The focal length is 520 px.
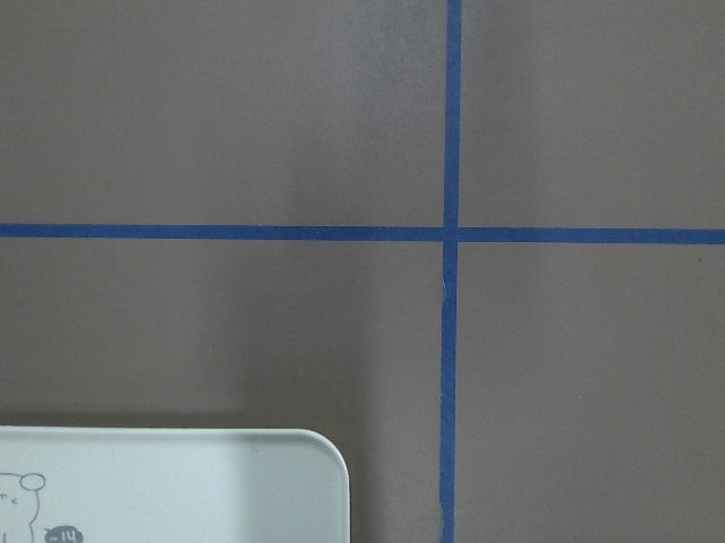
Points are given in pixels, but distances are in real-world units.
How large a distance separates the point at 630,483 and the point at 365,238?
243mm

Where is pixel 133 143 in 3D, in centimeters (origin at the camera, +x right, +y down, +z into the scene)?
(-16.7, -9.2, 38.0)

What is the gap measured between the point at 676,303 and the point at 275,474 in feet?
0.970

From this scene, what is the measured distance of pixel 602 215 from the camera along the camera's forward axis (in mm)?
356

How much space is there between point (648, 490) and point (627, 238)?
0.557ft

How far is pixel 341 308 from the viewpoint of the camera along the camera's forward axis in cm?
36.5

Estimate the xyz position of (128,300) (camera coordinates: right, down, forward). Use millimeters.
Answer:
(-168, 22, 376)

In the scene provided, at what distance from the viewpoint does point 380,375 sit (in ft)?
1.186

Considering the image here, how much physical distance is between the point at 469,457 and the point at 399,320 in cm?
10.4

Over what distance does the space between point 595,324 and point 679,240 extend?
0.080 metres

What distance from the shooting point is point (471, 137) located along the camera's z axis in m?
0.364

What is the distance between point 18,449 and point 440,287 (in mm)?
322

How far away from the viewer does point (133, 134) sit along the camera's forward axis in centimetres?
38.0

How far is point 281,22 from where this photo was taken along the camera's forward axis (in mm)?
376

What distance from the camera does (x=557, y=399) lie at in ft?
1.160

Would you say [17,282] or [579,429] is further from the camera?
[17,282]

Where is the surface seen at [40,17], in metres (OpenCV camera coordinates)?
(-0.242, -0.189, 0.389)

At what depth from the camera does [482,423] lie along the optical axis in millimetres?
356

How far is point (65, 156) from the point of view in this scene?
0.383 metres

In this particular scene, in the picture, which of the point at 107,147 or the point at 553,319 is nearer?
the point at 553,319

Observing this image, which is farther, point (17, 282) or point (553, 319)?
point (17, 282)
